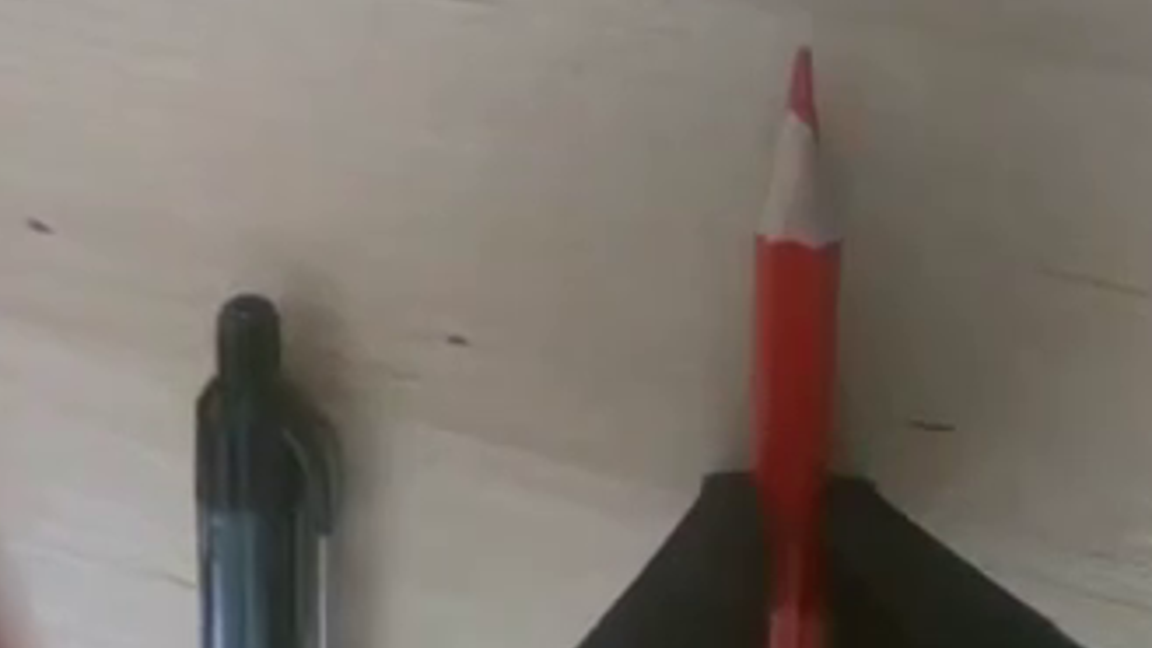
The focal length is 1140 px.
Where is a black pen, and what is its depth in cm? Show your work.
Pixel: (260, 527)
Endpoints: (197, 530), (334, 530)
Size in the image = 334 − 197 = 137 px
True size ≈ 1.4 cm
Depth = focal length × true size / size in the image = 1140 × 1.4 / 137 = 11.6 cm
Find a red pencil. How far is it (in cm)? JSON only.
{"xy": [789, 299], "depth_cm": 10.3}
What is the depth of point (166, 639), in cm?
13.2
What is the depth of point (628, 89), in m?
0.10
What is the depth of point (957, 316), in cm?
10.2
